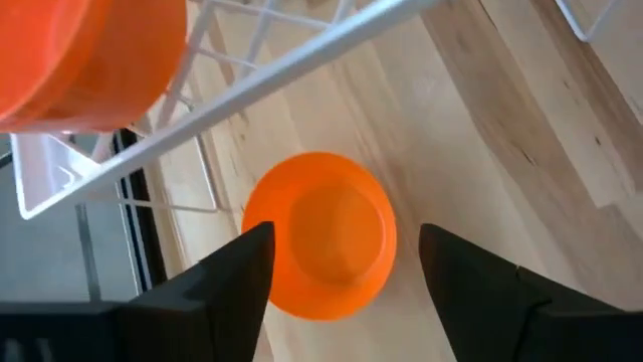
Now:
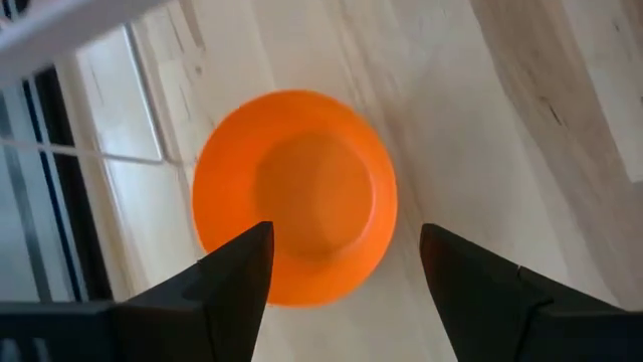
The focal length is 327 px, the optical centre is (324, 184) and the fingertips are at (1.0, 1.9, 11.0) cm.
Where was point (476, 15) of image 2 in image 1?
[453, 81]
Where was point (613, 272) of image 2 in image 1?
[594, 285]
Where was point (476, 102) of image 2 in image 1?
[461, 149]
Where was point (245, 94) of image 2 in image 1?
[278, 154]
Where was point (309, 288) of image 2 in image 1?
[336, 306]
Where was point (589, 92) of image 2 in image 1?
[550, 135]
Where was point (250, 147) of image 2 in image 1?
[283, 196]
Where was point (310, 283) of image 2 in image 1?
[336, 302]
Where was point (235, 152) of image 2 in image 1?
[272, 201]
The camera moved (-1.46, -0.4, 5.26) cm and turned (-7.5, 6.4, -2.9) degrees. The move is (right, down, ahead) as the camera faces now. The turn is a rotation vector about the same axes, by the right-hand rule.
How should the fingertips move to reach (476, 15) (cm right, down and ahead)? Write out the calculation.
Same point in image 1: (453, 81)
Lens distortion: small
Without the rotation = (453, 81) rotated by (7.5, -6.4, 2.9) degrees = (424, 43)
Parallax in x = 424 - 476 = -52 px
Pixels from centre = 424 - 324 = 100 px
Depth = (focal length * move right - pixels from centre * move ahead) / parallax = (327 * (-1.46) - 100 * 5.26) / (-52) = (-477.42 - 526) / (-52) = -1003.42 / (-52) = 19.3 cm
Right of the camera: about 9.1 cm
Down from the camera: about -10.2 cm
Offset = (right, down, depth) - fingertips = (9.1, -10.2, 19.3) - (1.0, 1.9, 11.0) = (8.1, -12.1, 8.3) cm
If I closed now, would that point be between the fingertips? no
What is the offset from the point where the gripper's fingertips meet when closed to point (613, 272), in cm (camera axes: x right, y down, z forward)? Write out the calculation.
Same point in image 1: (594, 285)
Lens distortion: small
Without the rotation = (594, 285) rotated by (7.5, -6.4, 2.9) degrees = (527, 245)
Parallax in x = 527 - 613 = -86 px
Pixels from centre = 527 - 324 = 203 px
Depth = (focal length * move right - pixels from centre * move ahead) / parallax = (327 * (-1.46) - 203 * 5.26) / (-86) = (-477.42 - 1067.78) / (-86) = -1545.2 / (-86) = 18.0 cm
Right of the camera: about 16.2 cm
Down from the camera: about 4.9 cm
Offset = (right, down, depth) - fingertips = (16.2, 4.9, 18.0) - (1.0, 1.9, 11.0) = (15.2, 3.0, 7.0) cm
If I closed now, would that point be between the fingertips? no
